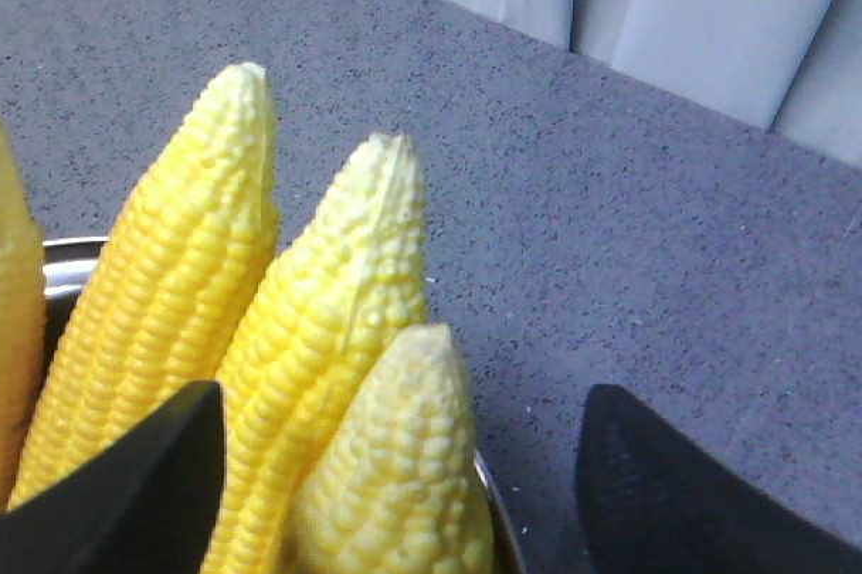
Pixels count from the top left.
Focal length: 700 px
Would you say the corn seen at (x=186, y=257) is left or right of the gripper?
Left
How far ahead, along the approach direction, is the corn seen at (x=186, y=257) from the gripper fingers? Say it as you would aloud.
Five centimetres
